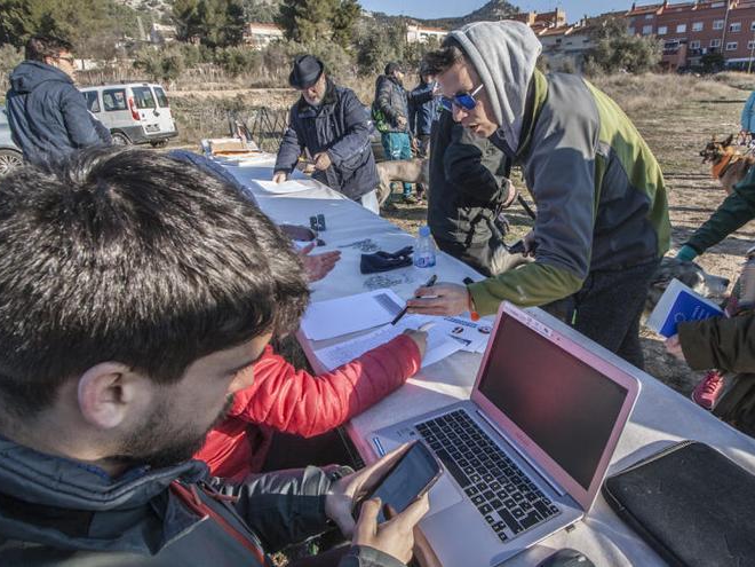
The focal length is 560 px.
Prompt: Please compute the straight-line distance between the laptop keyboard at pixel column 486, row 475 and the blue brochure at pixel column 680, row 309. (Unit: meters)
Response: Around 0.577 m.

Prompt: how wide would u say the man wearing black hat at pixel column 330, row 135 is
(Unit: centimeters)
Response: About 52.3 cm, judging by the image.

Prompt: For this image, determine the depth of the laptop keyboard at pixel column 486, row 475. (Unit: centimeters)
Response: Maybe 90.8 cm.

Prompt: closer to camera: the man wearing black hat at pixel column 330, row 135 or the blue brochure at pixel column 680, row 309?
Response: The blue brochure, by the look of it.

